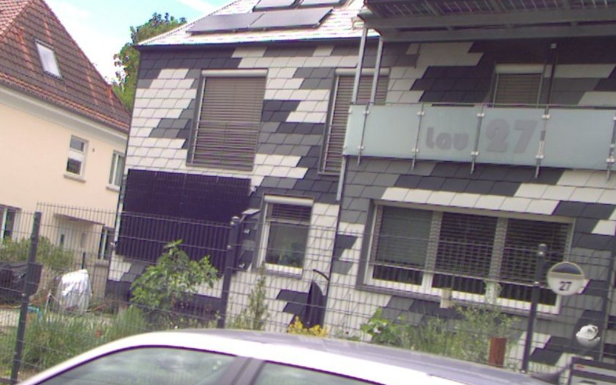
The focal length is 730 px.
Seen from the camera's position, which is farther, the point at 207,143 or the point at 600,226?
the point at 207,143

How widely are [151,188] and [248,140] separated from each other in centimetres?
273

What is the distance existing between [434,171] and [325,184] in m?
3.01

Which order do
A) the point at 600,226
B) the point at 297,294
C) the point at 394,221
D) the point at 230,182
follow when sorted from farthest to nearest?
the point at 230,182, the point at 297,294, the point at 394,221, the point at 600,226

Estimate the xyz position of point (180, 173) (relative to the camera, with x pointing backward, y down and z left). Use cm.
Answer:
(-1755, -45, 308)

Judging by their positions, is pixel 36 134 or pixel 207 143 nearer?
pixel 207 143

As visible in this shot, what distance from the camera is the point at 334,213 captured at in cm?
1571

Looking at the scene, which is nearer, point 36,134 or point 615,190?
point 615,190

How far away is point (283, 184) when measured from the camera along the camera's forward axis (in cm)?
1634

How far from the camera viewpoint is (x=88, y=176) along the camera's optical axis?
2678 centimetres

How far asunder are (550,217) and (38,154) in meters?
17.7

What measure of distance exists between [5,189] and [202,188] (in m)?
9.68

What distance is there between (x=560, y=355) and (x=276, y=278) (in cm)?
616

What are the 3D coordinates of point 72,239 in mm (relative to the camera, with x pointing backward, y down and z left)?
(-26327, 1623, 8778)

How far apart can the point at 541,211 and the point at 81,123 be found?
59.1 ft

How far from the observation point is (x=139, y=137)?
1828cm

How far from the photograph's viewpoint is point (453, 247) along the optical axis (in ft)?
44.7

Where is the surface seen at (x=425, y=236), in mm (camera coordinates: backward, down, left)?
(-13835, 811, -2140)

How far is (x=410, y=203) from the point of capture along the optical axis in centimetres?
1389

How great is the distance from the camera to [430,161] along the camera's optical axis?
13620 millimetres

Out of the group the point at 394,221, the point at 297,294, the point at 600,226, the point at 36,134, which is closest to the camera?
the point at 600,226

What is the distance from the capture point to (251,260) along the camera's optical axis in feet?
53.7

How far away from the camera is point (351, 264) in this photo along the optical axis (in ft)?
45.6
